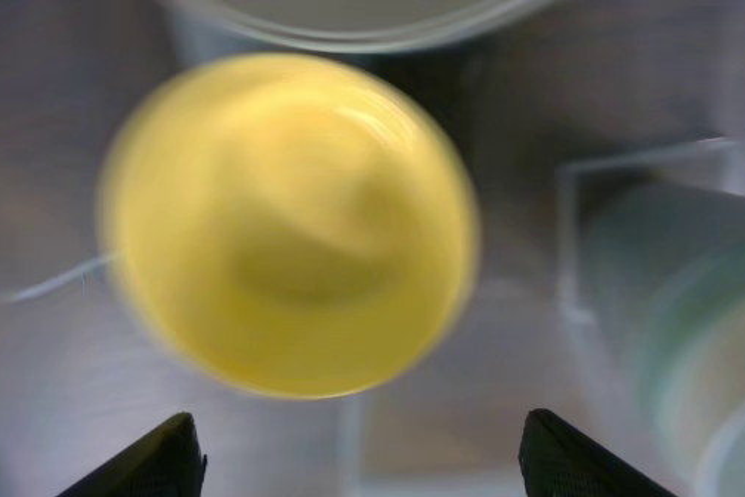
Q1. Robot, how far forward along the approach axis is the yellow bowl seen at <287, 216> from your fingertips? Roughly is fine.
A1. About 0.11 metres.

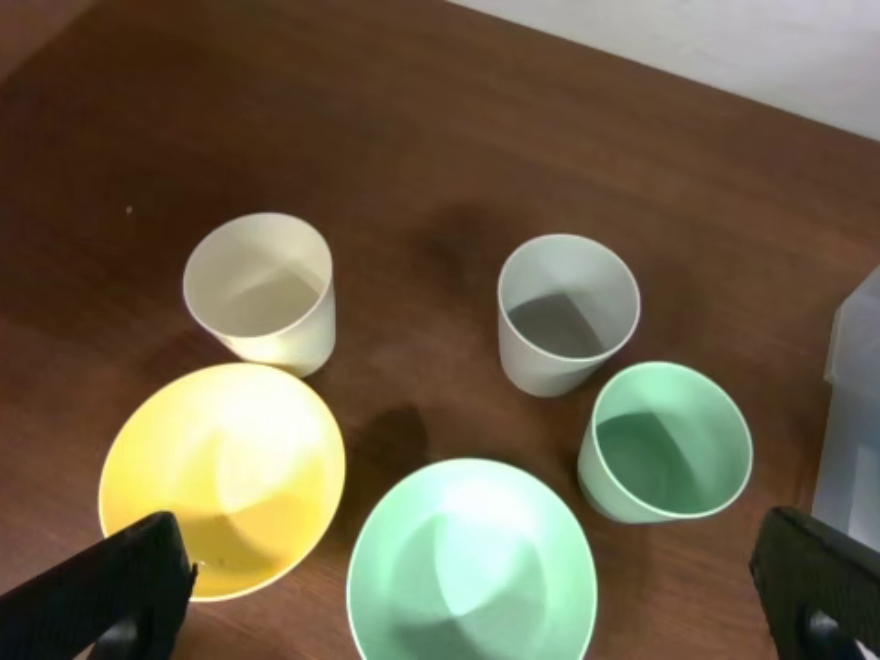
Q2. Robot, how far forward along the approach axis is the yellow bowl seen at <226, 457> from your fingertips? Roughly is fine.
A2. About 0.21 metres.

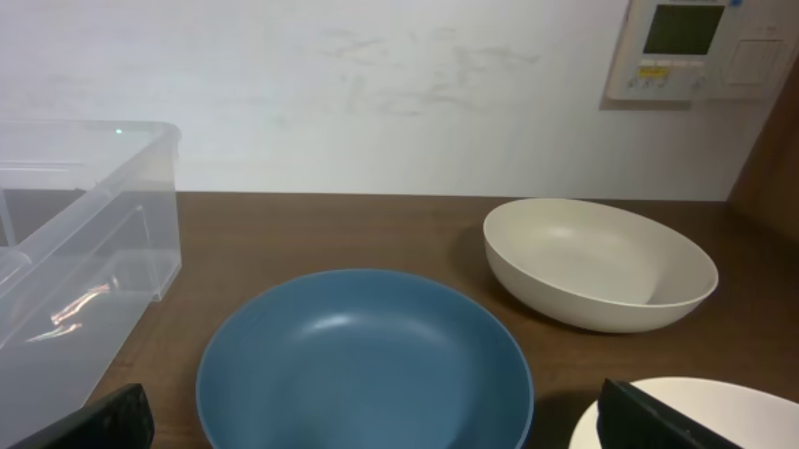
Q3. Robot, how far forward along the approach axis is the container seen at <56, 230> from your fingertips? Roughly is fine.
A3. About 0.15 metres.

